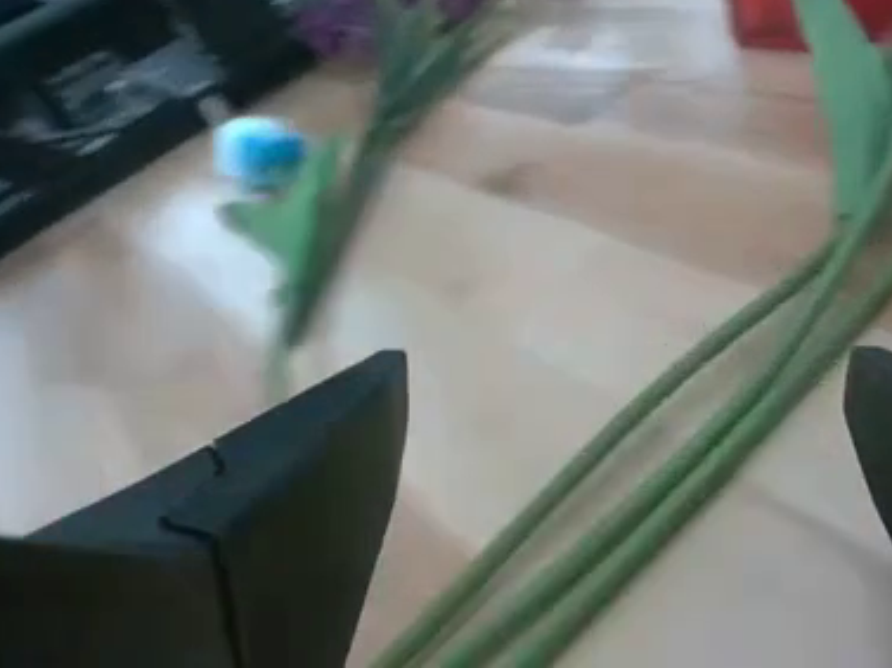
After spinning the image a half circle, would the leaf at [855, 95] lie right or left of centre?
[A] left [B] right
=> [A]
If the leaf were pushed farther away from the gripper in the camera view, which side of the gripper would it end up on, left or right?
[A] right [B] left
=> [A]
